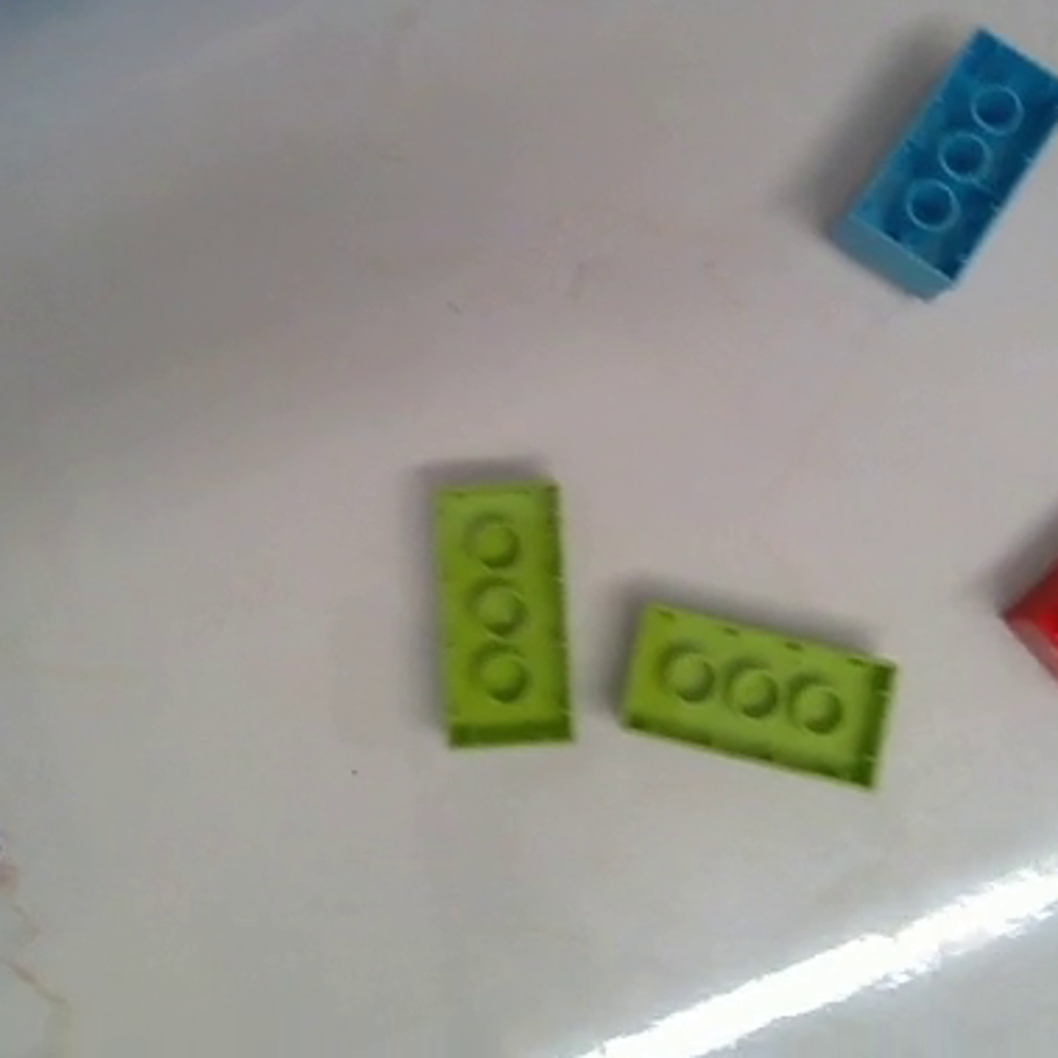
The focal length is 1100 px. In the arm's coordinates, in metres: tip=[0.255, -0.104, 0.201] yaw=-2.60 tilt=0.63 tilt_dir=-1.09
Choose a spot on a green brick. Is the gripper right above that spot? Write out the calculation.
Green brick: pixel (721, 685)
Spot straight below the gripper: (494, 663)
Gap right in the image ~ 0.056 m
Gap up in the image ~ -0.007 m
Image right, in the arm's axes = (cos(yaw), sin(yaw)) = (cos(-2.60), sin(-2.60)) = (-0.857, -0.516)
Image up, in the arm's axes = (-sin(yaw), cos(yaw)) = (0.516, -0.857)
Move = gap right * image right + gap up * image up = 0.056 * (-0.857, -0.516) + (-0.007) * (0.516, -0.857) = (-0.052, -0.023) m
Goal = tip + move = (0.255, -0.104) + (-0.052, -0.023) = (0.203, -0.127) m
Distance to move = sqrt((-0.052)**2 + (-0.023)**2) = 0.057 m
Lined up (within 0.02 m)? 0.057 >= 0.02, so no
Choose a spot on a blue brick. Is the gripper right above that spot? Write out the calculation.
Blue brick: pixel (939, 194)
Spot straight below the gripper: (494, 663)
Gap right in the image ~ 0.113 m
Gap up in the image ~ 0.115 m
Image right, in the arm's axes = (cos(yaw), sin(yaw)) = (cos(-2.60), sin(-2.60)) = (-0.857, -0.516)
Image up, in the arm's axes = (-sin(yaw), cos(yaw)) = (0.516, -0.857)
Move = gap right * image right + gap up * image up = 0.113 * (-0.857, -0.516) + 0.115 * (0.516, -0.857) = (-0.038, -0.157) m
Goal = tip + move = (0.255, -0.104) + (-0.038, -0.157) = (0.217, -0.261) m
Distance to move = sqrt((-0.038)**2 + (-0.157)**2) = 0.162 m
Lined up (within 0.02 m)? 0.162 >= 0.02, so no
